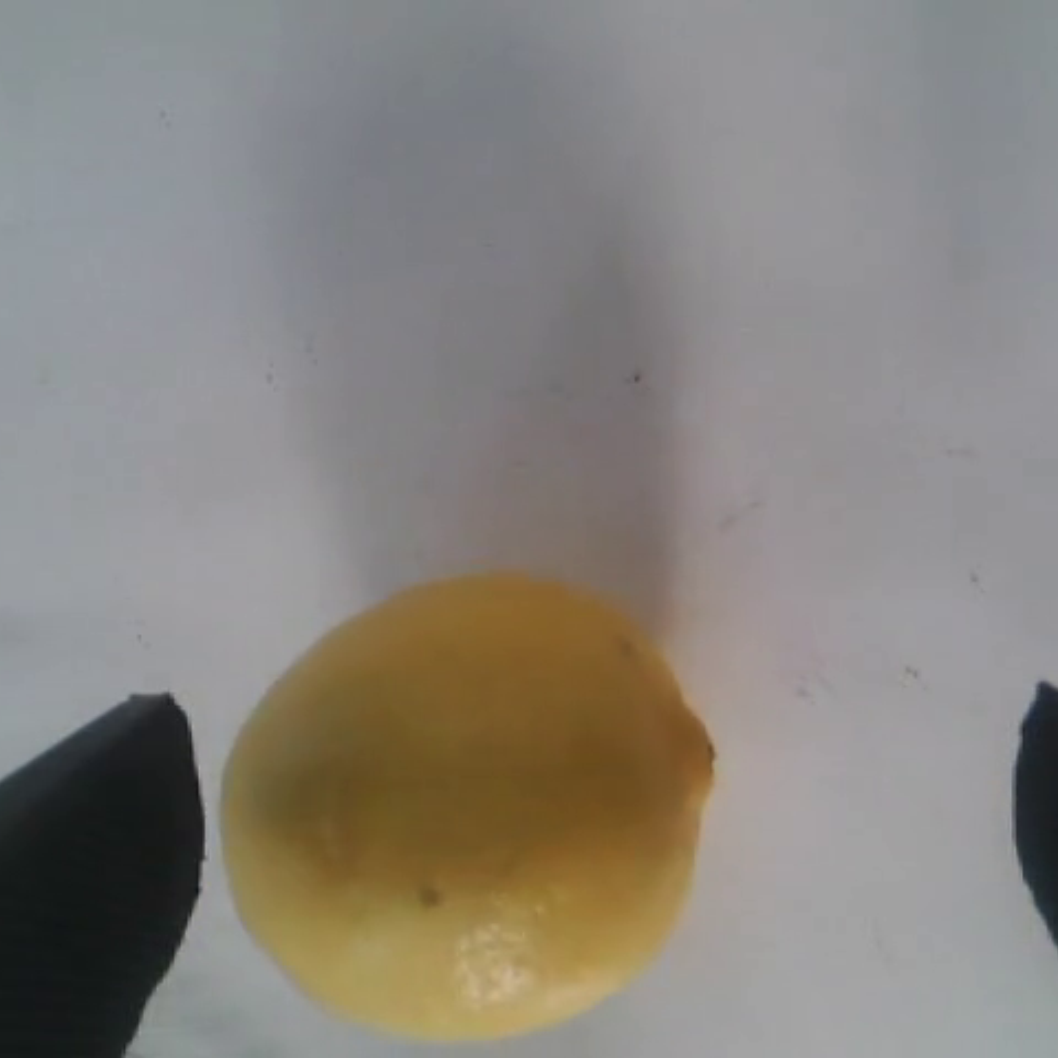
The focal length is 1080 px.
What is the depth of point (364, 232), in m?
0.182
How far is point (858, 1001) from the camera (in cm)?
16.3
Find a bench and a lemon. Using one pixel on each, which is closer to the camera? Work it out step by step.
Bench: at (887, 331), depth ≈ 15.8 cm
Lemon: at (463, 805), depth ≈ 12.1 cm
Comparison: 12.1 < 15.8
Closer: lemon
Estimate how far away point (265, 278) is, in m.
0.188
